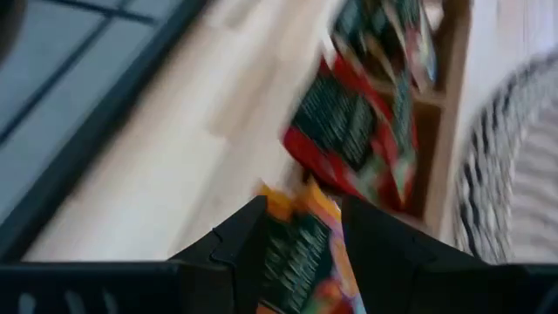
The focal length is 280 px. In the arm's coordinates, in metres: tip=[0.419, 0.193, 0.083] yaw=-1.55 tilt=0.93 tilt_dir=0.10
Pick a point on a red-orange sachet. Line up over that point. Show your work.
Red-orange sachet: pixel (300, 253)
Going straight down, the gripper lands at: (308, 228)
Error right in the image ≈ -0.004 m
Error up in the image ≈ -0.012 m
Image right, in the arm's axes = (cos(yaw), sin(yaw)) = (cos(-1.55), sin(-1.55)) = (0.021, -1.000)
Image up, in the arm's axes = (-sin(yaw), cos(yaw)) = (1.000, 0.021)
Move = error right × image right + error up × image up = -0.004 × (0.021, -1.000) + (-0.012) × (1.000, 0.021) = (-0.012, 0.004) m
Goal = tip + move = (0.419, 0.193) + (-0.012, 0.004) = (0.407, 0.197) m
Distance to move = √((-0.012)² + 0.004²) = 0.013 m
Lined up to begin with (within 0.02 m)? 0.013 < 0.02, so yes
